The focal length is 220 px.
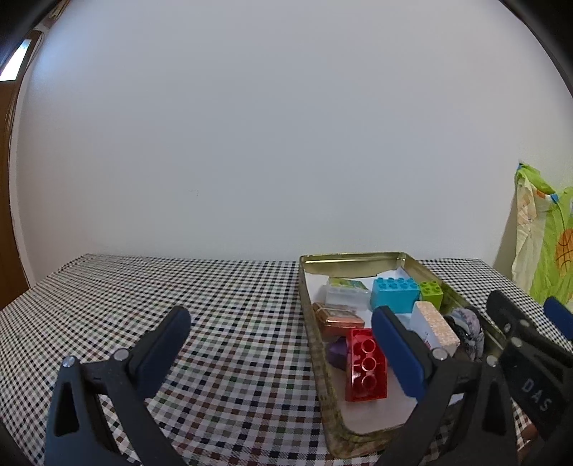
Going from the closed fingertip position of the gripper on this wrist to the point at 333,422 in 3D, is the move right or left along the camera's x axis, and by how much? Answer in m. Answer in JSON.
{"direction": "right", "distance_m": 0.033}

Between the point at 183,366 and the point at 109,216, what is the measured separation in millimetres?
498

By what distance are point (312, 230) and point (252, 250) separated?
13.0 cm

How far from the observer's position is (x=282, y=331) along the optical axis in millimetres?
255

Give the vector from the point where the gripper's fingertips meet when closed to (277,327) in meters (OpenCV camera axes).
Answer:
(-0.009, 0.071, 0.130)

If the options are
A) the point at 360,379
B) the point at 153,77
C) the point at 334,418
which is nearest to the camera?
the point at 334,418

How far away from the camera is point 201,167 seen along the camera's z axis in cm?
40.3

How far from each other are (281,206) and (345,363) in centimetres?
30.8

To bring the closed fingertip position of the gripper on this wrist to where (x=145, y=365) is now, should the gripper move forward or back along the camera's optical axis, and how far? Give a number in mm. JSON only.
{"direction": "back", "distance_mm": 73}

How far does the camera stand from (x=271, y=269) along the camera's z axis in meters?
0.417

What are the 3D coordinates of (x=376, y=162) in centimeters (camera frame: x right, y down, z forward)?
(17.4, -15.4, 37.3)

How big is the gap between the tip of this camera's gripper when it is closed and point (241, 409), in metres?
0.118

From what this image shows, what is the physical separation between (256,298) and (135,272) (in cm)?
28.4

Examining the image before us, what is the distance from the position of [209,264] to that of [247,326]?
217 millimetres

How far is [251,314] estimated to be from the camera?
0.285 m

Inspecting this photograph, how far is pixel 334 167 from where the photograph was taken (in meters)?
0.385

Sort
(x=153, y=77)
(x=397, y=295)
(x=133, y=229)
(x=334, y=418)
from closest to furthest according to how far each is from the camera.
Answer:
(x=334, y=418) → (x=397, y=295) → (x=153, y=77) → (x=133, y=229)

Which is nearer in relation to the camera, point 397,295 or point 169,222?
point 397,295

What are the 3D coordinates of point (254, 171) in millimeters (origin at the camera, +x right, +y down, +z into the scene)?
(-57, -136, 399)

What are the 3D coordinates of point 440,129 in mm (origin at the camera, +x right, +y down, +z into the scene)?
(325, -237, 327)

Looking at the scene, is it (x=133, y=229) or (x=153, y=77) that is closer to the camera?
(x=153, y=77)

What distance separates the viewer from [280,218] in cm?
42.8

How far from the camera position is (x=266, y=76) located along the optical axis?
1.075ft

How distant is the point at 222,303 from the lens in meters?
0.310

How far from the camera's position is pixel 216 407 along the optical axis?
0.147 metres

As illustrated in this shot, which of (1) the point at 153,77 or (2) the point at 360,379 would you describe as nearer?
(2) the point at 360,379

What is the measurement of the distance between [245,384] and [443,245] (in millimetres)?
493
